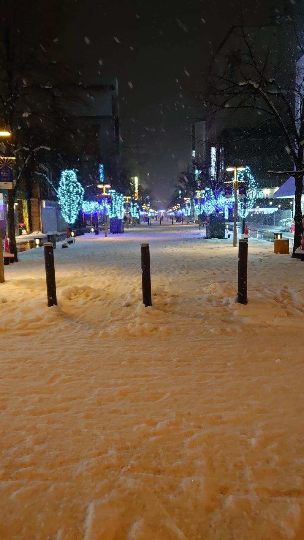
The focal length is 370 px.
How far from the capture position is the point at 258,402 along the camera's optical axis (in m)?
3.46

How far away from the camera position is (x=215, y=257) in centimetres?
1457

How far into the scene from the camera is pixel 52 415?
3.30 metres

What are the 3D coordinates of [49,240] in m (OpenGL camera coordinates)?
(-5.48, 1.56, -19.89)

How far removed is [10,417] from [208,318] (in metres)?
3.67

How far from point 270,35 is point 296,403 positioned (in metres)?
78.0

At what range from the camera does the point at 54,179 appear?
1780 inches

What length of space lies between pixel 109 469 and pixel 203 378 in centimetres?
171

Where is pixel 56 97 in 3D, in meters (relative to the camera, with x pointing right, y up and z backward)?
(-4.12, 7.41, -16.02)

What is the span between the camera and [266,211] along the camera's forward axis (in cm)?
6588

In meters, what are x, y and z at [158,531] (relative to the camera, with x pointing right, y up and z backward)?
(0.04, -1.44, -2.05)

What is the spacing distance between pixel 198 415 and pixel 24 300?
17.3 feet

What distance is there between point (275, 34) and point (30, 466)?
78299mm

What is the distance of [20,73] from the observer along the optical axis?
1449 centimetres

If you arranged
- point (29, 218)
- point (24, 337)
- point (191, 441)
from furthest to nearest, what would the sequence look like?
point (29, 218) > point (24, 337) > point (191, 441)

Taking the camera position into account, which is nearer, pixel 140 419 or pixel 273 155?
pixel 140 419

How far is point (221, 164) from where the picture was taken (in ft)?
148

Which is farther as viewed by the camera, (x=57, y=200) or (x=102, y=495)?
(x=57, y=200)

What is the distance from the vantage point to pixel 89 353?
4.84 m

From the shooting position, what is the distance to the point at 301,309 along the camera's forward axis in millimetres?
6461

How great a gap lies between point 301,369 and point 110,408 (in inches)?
87.2

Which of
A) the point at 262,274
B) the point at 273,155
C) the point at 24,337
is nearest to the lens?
the point at 24,337

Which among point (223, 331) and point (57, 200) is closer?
point (223, 331)
